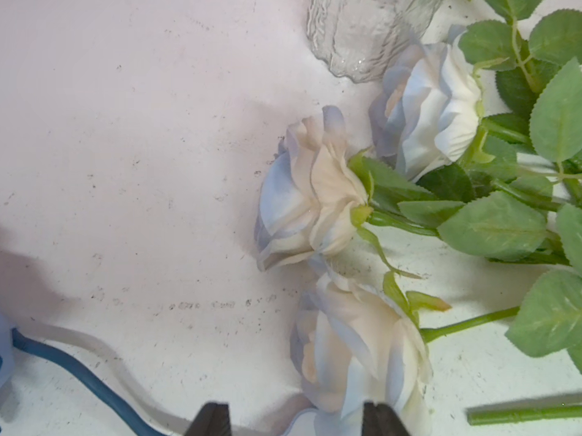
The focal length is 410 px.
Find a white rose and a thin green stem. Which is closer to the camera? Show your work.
White rose: at (313, 191), depth: about 18.2 cm
Thin green stem: at (440, 332), depth: about 21.8 cm
Compare the depths: 18.2 < 21.8
Closer: white rose
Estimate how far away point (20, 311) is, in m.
0.210
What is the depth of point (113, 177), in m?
0.236
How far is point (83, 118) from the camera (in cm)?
24.6
